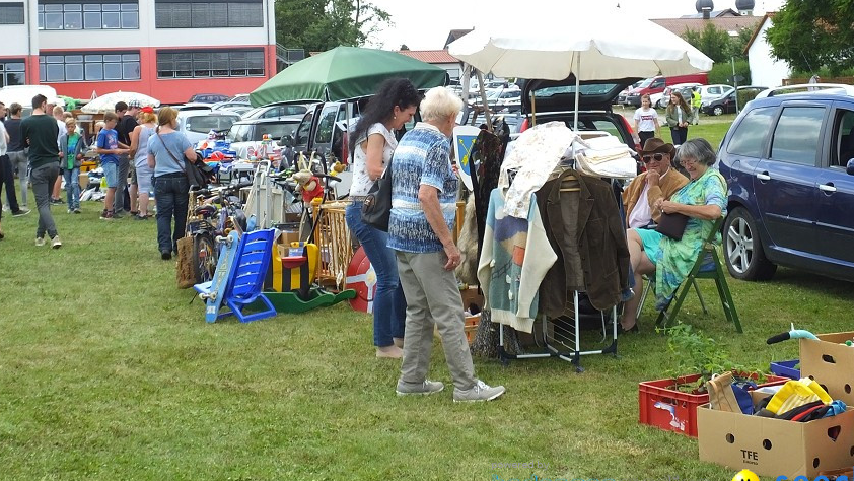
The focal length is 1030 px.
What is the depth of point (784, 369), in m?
5.12
